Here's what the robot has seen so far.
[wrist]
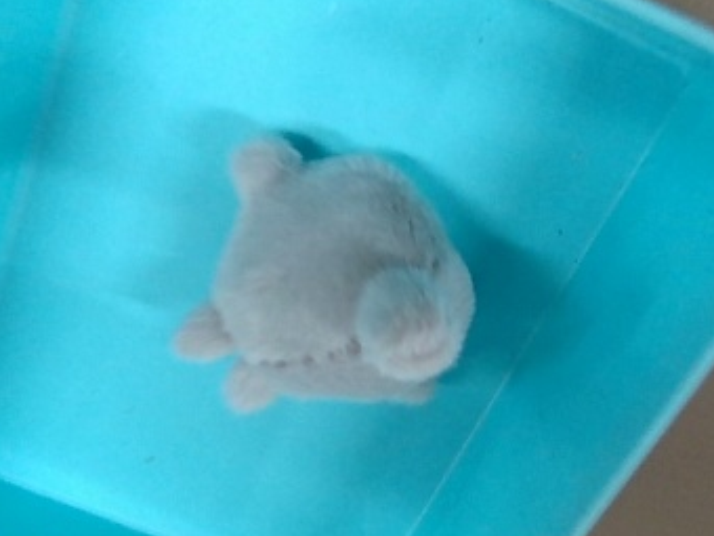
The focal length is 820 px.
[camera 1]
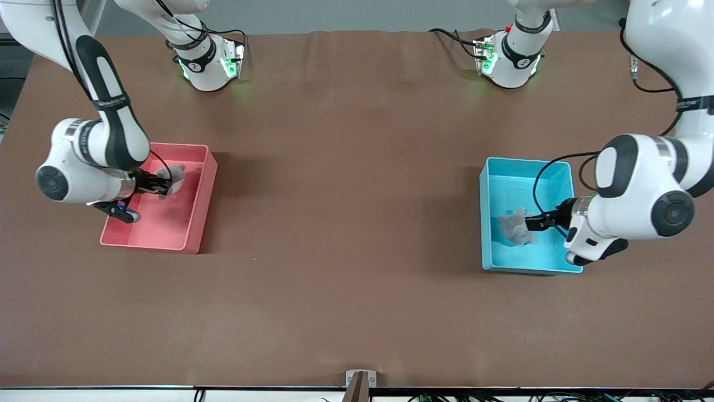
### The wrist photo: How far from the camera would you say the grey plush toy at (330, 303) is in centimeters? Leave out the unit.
27.1

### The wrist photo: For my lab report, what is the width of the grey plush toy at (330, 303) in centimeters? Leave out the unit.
9.0

